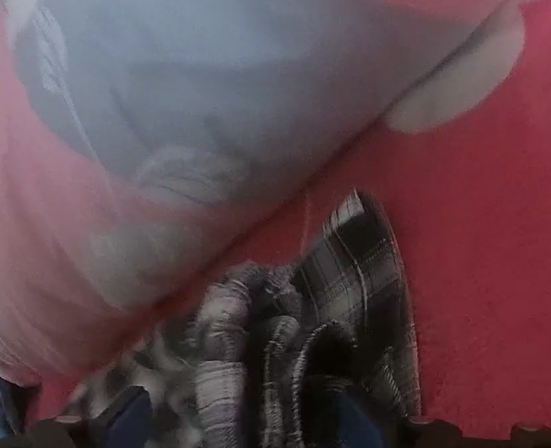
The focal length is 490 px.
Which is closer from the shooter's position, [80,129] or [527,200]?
[527,200]

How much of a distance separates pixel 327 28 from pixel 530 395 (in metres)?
0.135

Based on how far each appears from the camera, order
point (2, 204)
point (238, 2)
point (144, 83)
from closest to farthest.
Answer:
point (238, 2), point (144, 83), point (2, 204)

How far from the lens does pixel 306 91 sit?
178 mm

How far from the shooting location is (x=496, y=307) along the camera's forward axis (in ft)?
0.525

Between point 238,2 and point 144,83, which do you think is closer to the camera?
point 238,2

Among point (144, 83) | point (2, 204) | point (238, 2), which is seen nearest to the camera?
point (238, 2)

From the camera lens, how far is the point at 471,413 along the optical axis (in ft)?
0.482

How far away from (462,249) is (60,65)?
0.197 m

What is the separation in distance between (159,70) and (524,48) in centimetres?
14.7

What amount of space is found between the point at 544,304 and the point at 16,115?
264 millimetres

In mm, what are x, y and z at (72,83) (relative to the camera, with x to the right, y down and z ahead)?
(-93, -68, 216)

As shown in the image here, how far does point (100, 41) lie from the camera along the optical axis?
0.664ft

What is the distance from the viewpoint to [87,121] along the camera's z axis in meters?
0.217

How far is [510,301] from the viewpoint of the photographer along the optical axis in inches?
6.16

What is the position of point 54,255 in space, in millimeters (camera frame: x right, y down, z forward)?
(-124, 15, 264)

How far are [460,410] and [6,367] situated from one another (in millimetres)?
352

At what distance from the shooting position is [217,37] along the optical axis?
17.6 cm

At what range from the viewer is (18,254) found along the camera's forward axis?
0.912 feet

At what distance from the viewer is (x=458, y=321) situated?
0.556ft

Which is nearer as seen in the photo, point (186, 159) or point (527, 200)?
point (527, 200)

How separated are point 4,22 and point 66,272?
17.1cm

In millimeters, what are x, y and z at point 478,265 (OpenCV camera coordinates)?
(75, 14, 174)
